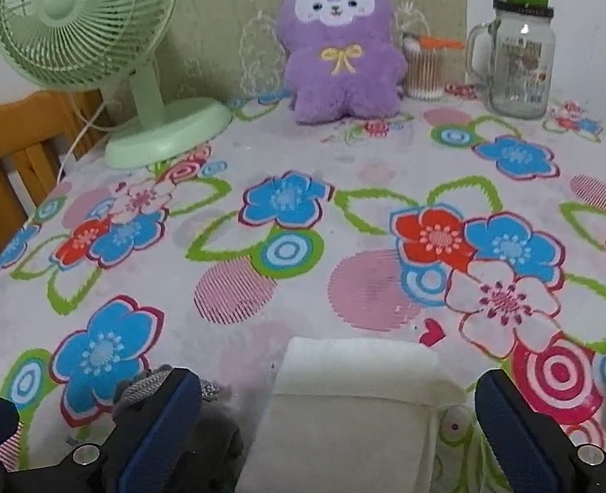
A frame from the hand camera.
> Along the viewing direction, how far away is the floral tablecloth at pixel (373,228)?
Roughly 26.4 cm.
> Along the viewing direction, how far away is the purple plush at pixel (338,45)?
Roughly 37.8 cm.
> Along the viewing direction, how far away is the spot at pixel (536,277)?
Roughly 20.8 cm.
